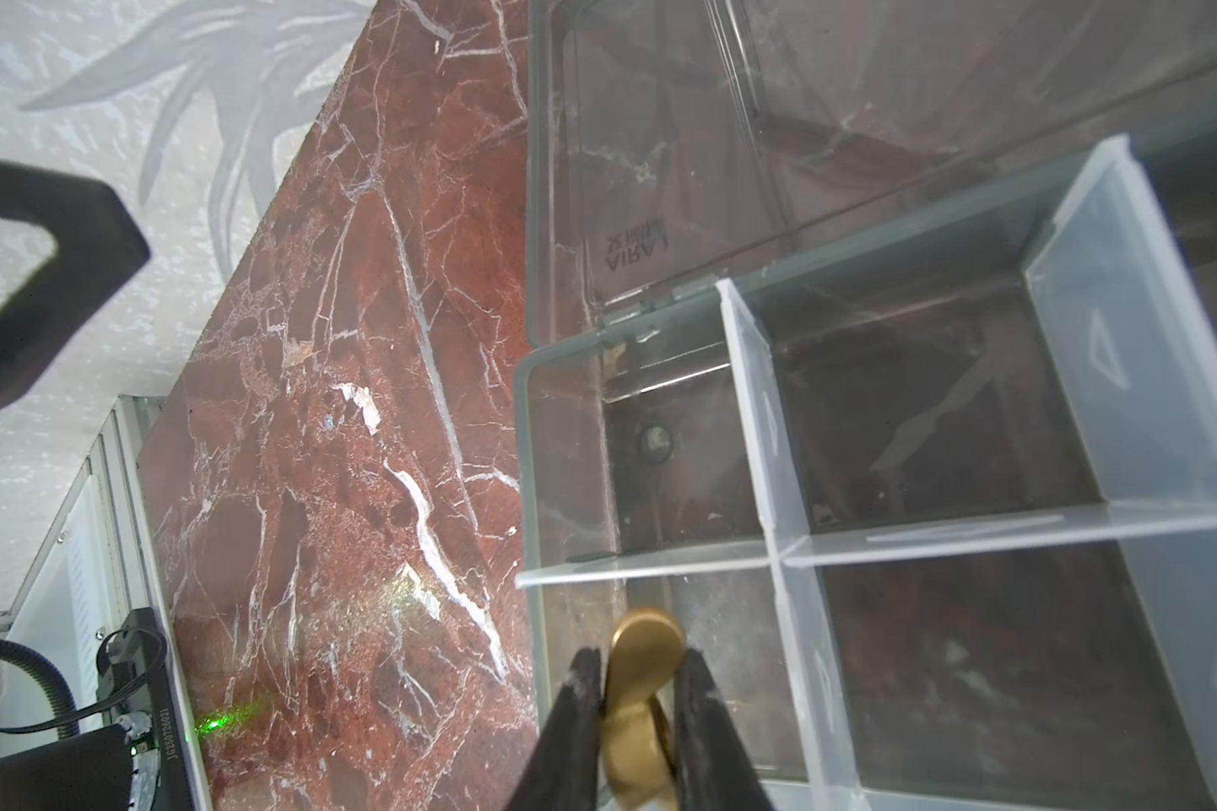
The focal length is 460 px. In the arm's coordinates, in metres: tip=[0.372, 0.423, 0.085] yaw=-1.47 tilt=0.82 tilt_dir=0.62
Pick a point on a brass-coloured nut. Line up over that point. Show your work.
Brass-coloured nut: pixel (647, 649)
Where the gripper would land: (722, 610)
Offset right in the image ≈ 0.009 m (as if seen from straight overhead; perspective puts the point's pixel left of the landing spot)
Offset up in the image ≈ 0.006 m (as if seen from straight overhead; perspective puts the point's pixel below the landing spot)
Image right, in the arm's axes = (cos(yaw), sin(yaw)) = (cos(-1.47), sin(-1.47)) = (0.101, -0.995)
Image up, in the arm's axes = (-sin(yaw), cos(yaw)) = (0.995, 0.101)
Move = offset right · image right + offset up · image up = 0.009 · (0.101, -0.995) + 0.006 · (0.995, 0.101) = (0.007, -0.008) m
Target = tip + move = (0.372, 0.423) + (0.007, -0.008) = (0.379, 0.415) m
Length of the move = √(0.007² + (-0.008)²) = 0.011 m
Lined up before the move (within 0.02 m)? 0.011 < 0.02, so yes
